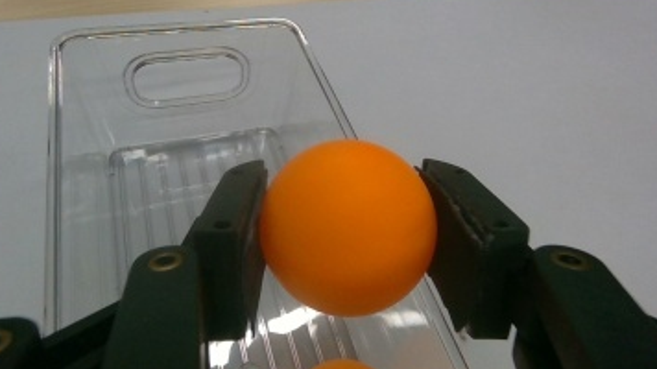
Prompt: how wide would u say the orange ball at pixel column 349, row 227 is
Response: It measures about 3.3 cm.

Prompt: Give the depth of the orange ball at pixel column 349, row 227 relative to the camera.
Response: That's 6.8 cm.

